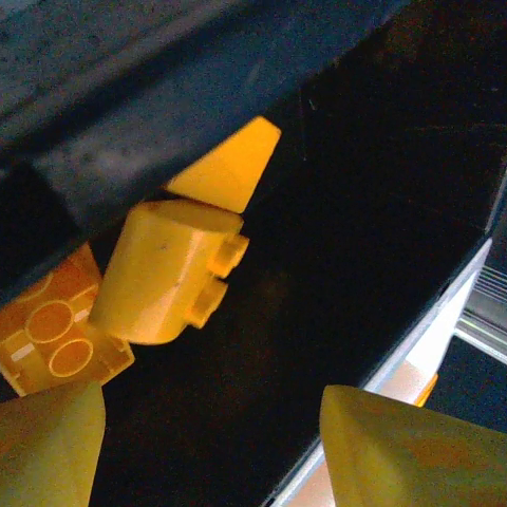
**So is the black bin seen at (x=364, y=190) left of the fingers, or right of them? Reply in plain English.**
The side of the gripper that the black bin seen at (x=364, y=190) is on is the right.

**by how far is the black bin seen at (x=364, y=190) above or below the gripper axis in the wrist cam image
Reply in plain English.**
To bring the jaws onto the black bin seen at (x=364, y=190) vertically in the wrist view, the gripper should travel 2.0 cm up.

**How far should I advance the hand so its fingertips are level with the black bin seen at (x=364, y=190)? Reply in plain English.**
The gripper's remaining advance to be level with the black bin seen at (x=364, y=190) is 9.2 cm.

